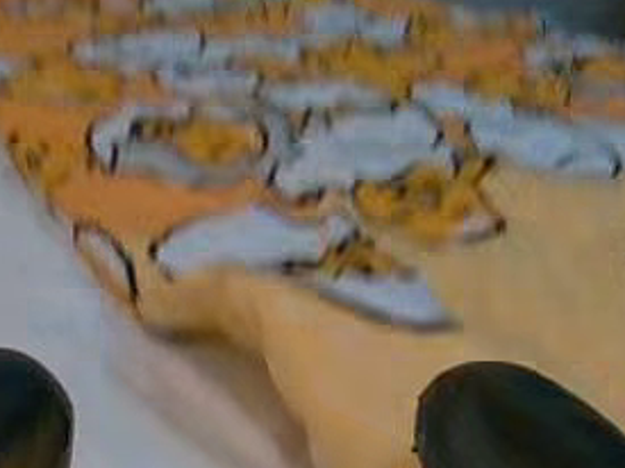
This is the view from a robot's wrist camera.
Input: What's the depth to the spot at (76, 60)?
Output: 36.6 inches.
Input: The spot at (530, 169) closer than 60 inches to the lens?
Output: Yep.
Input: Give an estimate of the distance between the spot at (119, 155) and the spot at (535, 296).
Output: 12.7 inches.
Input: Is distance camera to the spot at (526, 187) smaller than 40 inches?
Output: Yep.
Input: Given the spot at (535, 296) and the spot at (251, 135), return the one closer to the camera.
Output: The spot at (535, 296).
